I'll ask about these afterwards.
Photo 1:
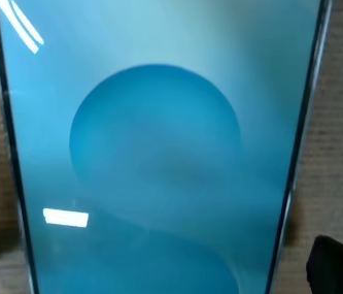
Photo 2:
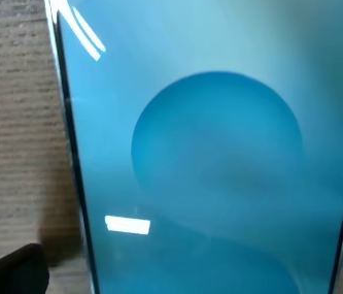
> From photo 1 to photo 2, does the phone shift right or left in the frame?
right
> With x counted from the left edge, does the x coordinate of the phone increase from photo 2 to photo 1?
no
